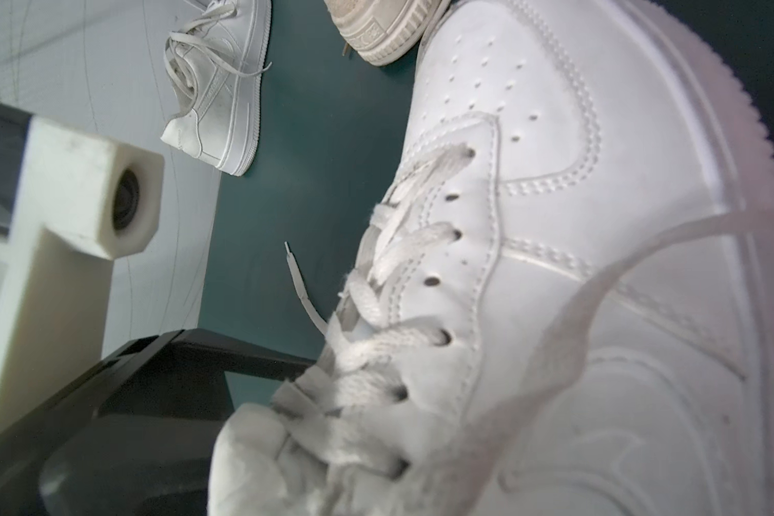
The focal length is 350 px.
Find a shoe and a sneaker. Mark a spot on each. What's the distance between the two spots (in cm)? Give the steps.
Shoe: at (214, 50), depth: about 41.9 cm
Sneaker: at (382, 26), depth: about 22.3 cm
Offset in the image plane: about 22.0 cm
Depth offset = 41.9 - 22.3 = 19.6 cm
Distance = sqrt(offset in the image plane^2 + depth offset^2) = sqrt(22.0^2 + 19.6^2) = 29.5 cm
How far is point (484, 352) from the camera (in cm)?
8.2
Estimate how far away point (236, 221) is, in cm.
46.6
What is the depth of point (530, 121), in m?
0.10
